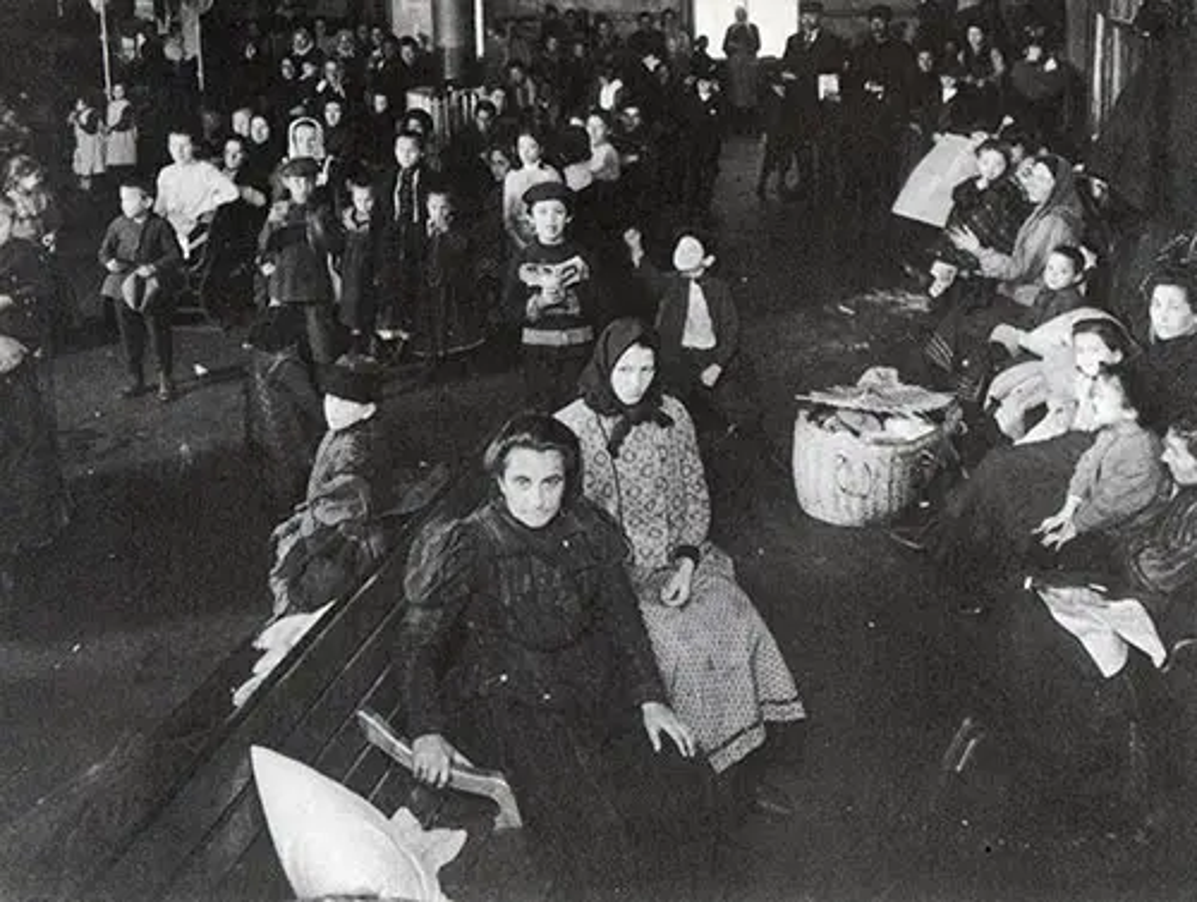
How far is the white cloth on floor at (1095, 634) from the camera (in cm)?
478.9
